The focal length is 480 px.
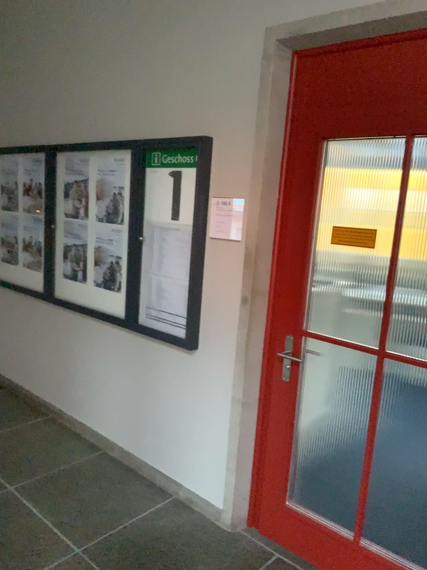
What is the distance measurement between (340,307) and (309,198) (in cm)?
52

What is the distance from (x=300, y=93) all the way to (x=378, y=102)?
15.4 inches

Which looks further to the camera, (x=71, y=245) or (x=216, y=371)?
(x=71, y=245)

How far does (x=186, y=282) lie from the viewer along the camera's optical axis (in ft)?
8.57

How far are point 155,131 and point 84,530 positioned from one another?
2151 mm

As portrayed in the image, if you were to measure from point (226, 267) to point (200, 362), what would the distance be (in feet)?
1.86

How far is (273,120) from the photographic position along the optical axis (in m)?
2.21

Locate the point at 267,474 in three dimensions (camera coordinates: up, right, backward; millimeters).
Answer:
(-983, 273, -2393)

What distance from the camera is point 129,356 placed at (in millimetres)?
3018

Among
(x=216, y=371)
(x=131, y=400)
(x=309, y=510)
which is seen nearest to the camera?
(x=309, y=510)

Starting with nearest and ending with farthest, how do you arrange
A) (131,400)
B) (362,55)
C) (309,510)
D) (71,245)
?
(362,55) < (309,510) < (131,400) < (71,245)

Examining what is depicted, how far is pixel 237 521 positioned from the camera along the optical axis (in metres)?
2.51

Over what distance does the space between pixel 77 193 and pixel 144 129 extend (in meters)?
0.77

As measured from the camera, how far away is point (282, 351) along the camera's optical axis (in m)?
2.26

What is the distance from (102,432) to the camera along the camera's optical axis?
325cm

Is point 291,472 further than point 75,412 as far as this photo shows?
No

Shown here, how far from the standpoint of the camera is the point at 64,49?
327 cm

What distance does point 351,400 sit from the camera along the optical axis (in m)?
2.09

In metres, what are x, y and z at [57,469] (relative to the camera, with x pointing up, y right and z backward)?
(-1.16, -0.94, -2.89)

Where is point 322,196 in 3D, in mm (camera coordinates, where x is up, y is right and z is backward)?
(374, 496, -2148)

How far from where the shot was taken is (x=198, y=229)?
2.53 metres

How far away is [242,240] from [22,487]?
6.12ft
